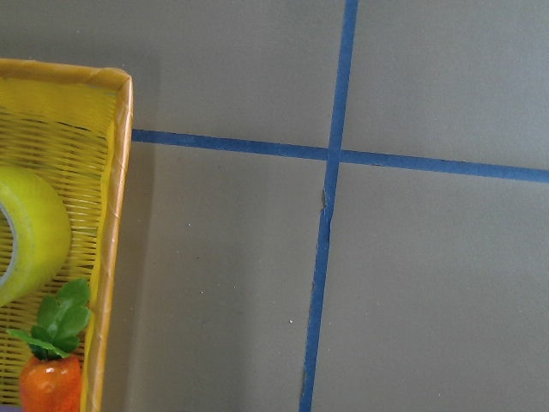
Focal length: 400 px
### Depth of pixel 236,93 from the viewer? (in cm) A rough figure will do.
33 cm

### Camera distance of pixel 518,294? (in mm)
324 mm

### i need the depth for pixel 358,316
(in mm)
329 mm

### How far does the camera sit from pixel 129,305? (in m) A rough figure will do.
0.33 m

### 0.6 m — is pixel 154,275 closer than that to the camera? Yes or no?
yes

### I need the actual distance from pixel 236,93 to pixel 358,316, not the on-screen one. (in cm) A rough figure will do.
21 cm

